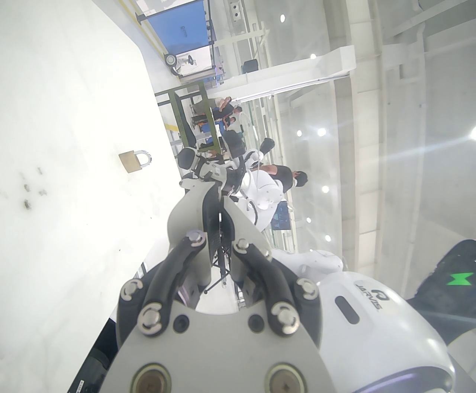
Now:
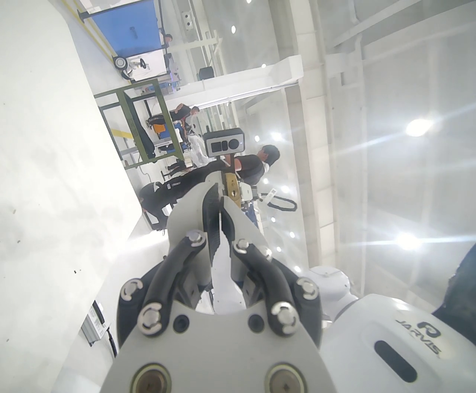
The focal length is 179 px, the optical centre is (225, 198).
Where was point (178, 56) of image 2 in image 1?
[224, 49]
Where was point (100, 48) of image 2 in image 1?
[155, 47]
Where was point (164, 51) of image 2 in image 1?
[210, 47]
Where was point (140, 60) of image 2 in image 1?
[188, 57]
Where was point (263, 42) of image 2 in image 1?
[313, 32]
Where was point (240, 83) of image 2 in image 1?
[285, 77]
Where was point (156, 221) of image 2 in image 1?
hidden
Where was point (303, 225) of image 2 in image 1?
[340, 229]
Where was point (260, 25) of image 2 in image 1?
[311, 14]
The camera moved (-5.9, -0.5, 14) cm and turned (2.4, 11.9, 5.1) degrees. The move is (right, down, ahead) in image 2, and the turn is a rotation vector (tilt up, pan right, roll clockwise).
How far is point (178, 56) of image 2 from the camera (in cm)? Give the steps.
Same point in image 1: (224, 49)
Lens distortion: too large to triangulate
Depth by eye ~ 410.0 cm
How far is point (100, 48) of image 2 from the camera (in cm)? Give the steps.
Same point in image 1: (155, 47)
Lens distortion: too large to triangulate
Depth by eye ~ 272.6 cm
